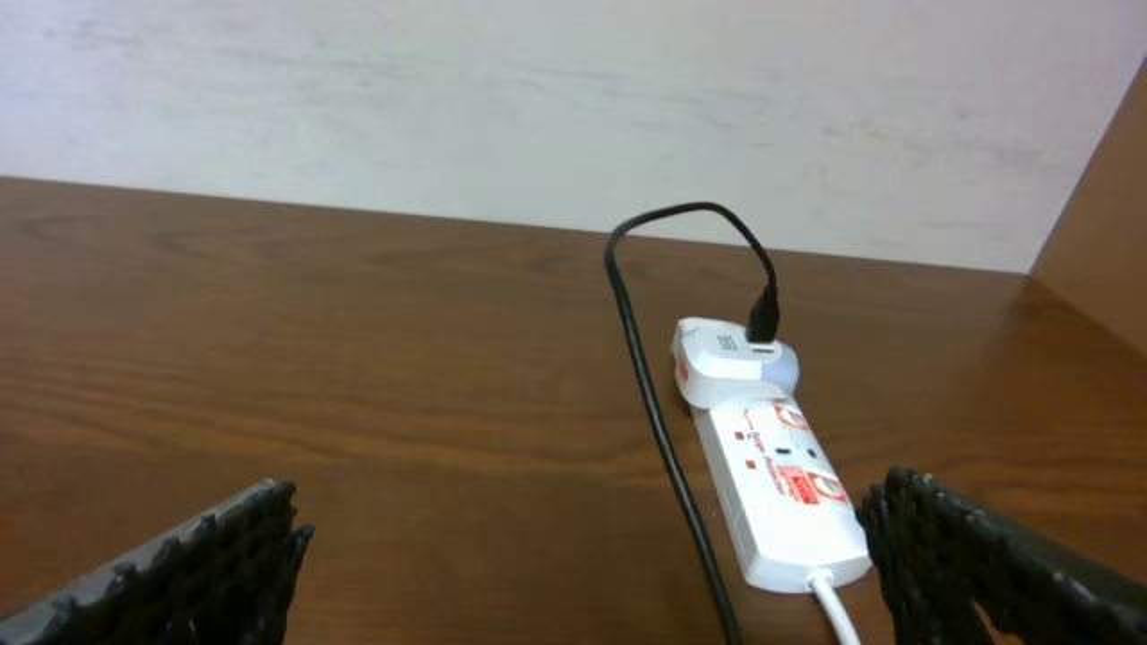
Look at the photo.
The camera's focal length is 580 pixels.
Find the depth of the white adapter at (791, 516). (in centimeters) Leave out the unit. 27.3
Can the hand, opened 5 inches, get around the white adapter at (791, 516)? yes
